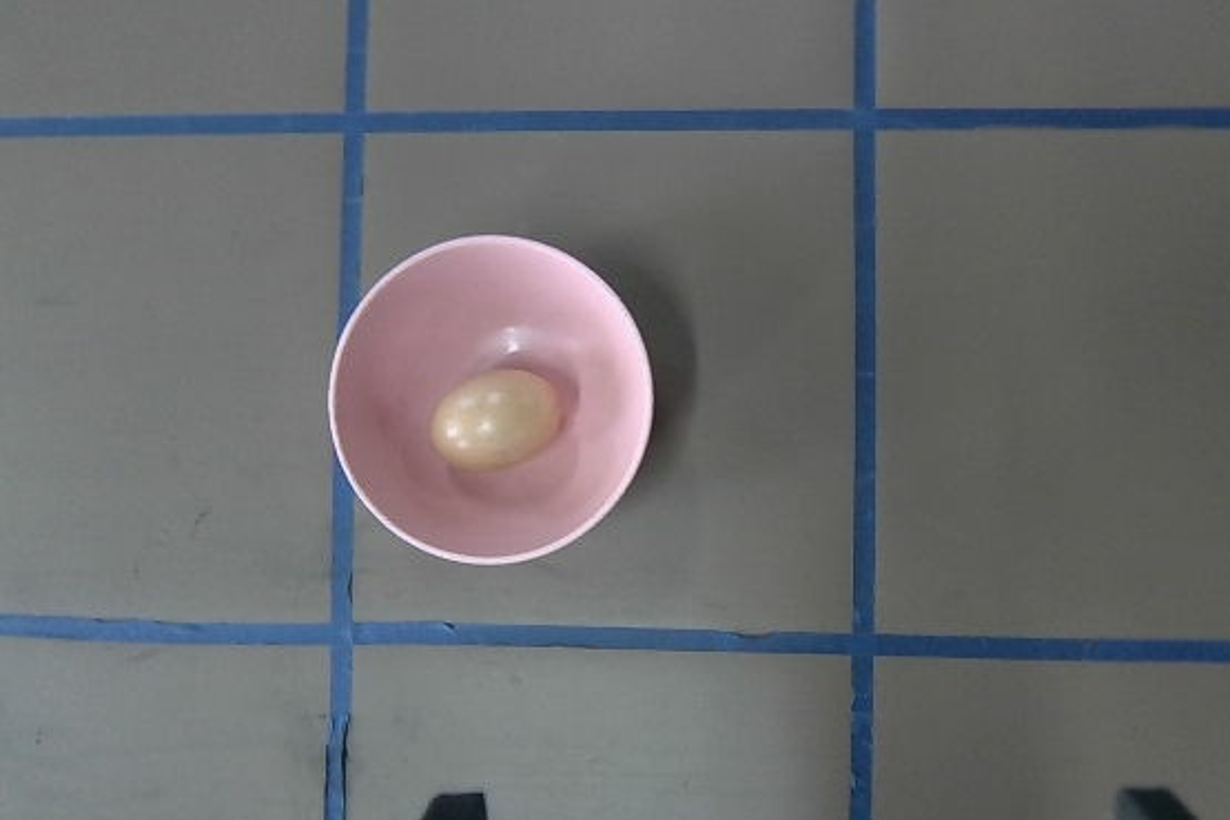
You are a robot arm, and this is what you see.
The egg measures 5.8cm across.
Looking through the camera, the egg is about 45.4cm away.
